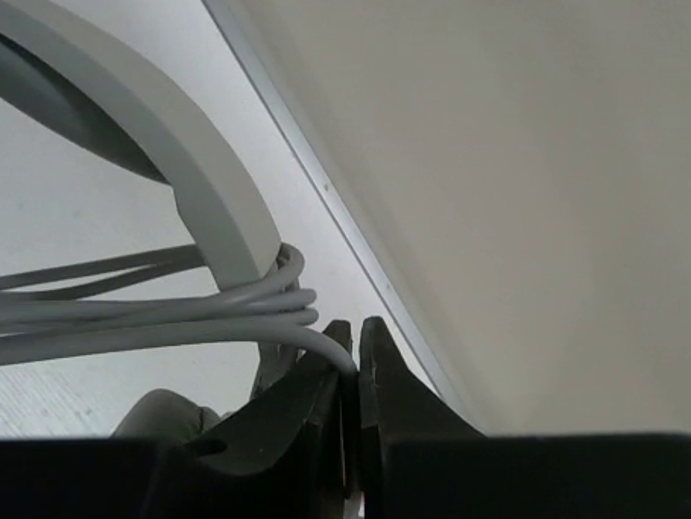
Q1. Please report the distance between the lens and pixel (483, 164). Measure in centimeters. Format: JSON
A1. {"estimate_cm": 52.2}

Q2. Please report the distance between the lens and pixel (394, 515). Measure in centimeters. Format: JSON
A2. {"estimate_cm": 3.2}

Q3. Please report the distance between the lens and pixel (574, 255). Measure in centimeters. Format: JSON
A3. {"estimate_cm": 51.6}

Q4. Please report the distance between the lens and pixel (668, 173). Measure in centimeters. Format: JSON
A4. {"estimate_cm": 42.6}

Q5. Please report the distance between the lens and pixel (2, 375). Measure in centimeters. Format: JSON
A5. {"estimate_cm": 40.7}

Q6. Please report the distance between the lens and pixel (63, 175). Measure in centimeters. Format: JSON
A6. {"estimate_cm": 45.1}

